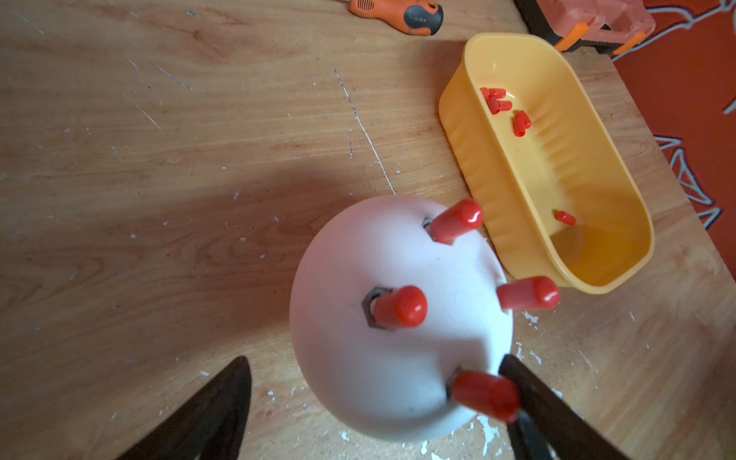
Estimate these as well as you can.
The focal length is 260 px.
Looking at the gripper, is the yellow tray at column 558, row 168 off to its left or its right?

Right for the yellow tray at column 558, row 168.

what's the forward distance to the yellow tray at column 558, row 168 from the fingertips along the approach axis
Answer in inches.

The yellow tray at column 558, row 168: 9.9 in.

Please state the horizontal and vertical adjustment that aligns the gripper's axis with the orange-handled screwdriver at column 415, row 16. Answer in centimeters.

To line the gripper up with the orange-handled screwdriver at column 415, row 16 in its own frame, it should move 4.8 cm to the right and 15.0 cm up.

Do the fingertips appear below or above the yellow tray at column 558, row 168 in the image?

In the image, the fingertips are below the yellow tray at column 558, row 168.

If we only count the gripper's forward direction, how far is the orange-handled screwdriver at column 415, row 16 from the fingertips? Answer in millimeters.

Something like 293 mm.

